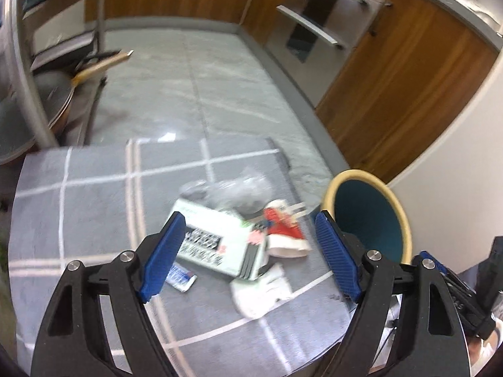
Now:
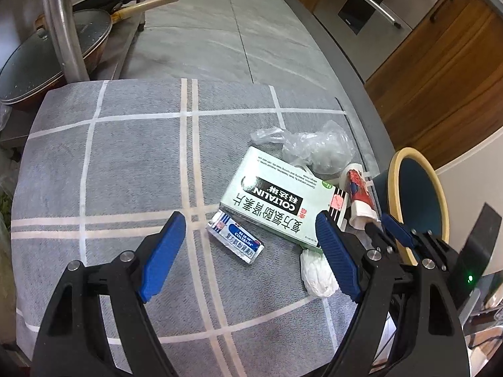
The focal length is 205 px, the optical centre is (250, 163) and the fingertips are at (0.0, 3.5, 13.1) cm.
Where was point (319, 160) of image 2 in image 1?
[239, 202]
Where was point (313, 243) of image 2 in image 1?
[234, 273]
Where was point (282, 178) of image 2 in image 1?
[203, 222]
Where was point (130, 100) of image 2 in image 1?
[89, 165]
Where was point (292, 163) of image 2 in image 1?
[216, 208]
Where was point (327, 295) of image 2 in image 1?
[261, 317]
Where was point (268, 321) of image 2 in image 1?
[211, 338]
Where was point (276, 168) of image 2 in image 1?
[198, 215]
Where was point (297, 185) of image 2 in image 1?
[218, 227]
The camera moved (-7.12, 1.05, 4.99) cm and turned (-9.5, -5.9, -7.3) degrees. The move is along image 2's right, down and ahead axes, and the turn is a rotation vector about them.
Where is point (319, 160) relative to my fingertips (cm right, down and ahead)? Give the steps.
In image 1: (239, 202)
Lens distortion: small
Without the rotation = (239, 202) rotated by (9.5, 5.9, 7.3) degrees = (257, 167)
Parallax in x = 257 - 319 = -62 px
Pixels from centre = 257 - 250 = 7 px
Depth = (focal length × move right - pixels from centre × move ahead) / parallax = (205 × (-7.12) - 7 × 4.99) / (-62) = (-1459.6 - 34.93) / (-62) = -1494.53 / (-62) = 24.1 cm
Right of the camera ≈ 8.4 cm
Down from the camera ≈ -0.5 cm
From the fingertips = (right, down, depth) - fingertips = (8.4, -0.5, 24.1) - (0.0, 3.5, 13.1) = (8.4, -4.0, 11.0) cm
Would the fingertips close on that exact spot? no
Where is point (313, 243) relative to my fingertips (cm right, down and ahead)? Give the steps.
In image 1: (234, 273)
Lens distortion: too large to triangulate
Depth by eye ≈ 18.8 cm
Right of the camera ≈ 6.3 cm
Down from the camera ≈ 8.0 cm
From the fingertips = (right, down, depth) - fingertips = (6.3, 8.0, 18.8) - (0.0, 3.5, 13.1) = (6.3, 4.5, 5.7) cm
Would the fingertips close on that exact spot? no
